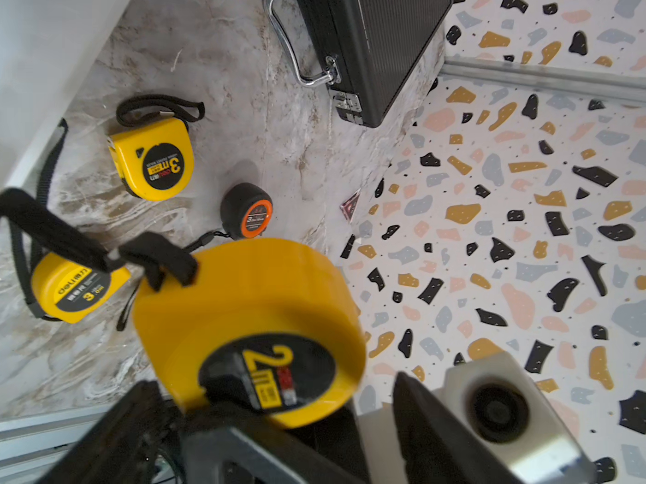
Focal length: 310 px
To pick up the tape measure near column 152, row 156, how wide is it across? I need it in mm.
63 mm
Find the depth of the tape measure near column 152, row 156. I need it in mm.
234 mm
